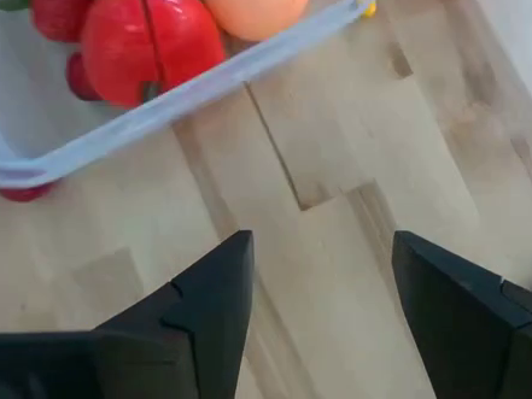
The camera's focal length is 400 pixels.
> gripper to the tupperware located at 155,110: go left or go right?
left
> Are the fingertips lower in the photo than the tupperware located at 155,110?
yes
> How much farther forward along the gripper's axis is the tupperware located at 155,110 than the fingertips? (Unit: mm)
39 millimetres
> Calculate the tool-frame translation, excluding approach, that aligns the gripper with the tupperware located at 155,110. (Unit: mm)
left: 60 millimetres, then up: 31 millimetres
